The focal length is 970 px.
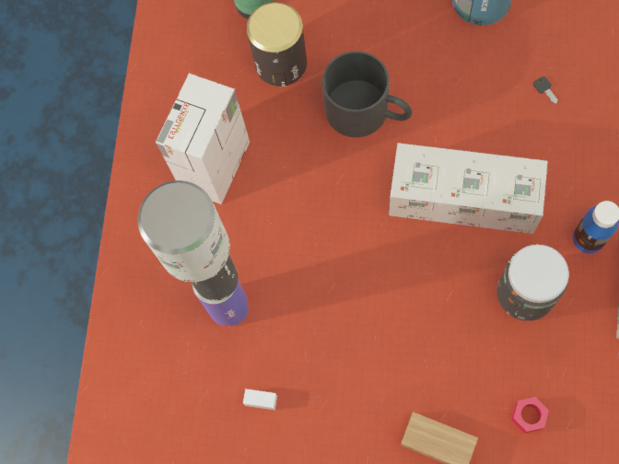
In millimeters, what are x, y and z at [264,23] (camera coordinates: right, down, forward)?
(-59, -275, 1273)

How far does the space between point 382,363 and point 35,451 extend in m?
0.93

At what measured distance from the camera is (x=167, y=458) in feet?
3.99

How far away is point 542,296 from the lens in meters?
1.15

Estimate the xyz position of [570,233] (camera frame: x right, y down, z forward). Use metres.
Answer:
(0.345, 0.002, 1.276)

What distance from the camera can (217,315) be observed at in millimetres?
1198

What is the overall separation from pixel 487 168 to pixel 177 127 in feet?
1.29

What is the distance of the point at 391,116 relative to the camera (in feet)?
4.32

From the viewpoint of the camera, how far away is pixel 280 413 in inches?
48.23

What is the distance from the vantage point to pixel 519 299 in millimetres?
1165

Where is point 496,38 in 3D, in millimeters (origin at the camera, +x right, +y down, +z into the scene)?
(264, -275, 1369)

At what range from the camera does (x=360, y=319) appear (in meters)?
1.26

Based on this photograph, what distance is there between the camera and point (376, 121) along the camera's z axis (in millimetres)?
1304

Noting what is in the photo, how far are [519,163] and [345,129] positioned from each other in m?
0.24

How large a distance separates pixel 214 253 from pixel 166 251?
0.06m

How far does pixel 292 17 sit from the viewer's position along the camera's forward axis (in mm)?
1274
